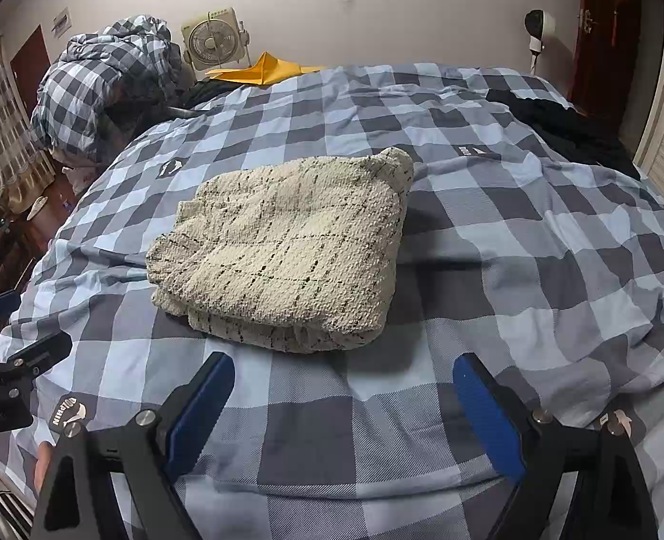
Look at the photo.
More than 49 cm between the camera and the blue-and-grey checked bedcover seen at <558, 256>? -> no
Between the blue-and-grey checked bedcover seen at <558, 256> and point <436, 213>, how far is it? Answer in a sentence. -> The actual distance between point <436, 213> and the blue-and-grey checked bedcover seen at <558, 256> is close to 18.3 cm.
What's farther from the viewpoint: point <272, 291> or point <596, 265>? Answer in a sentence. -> Of the two, point <272, 291> and point <596, 265>, the farther is point <596, 265>.
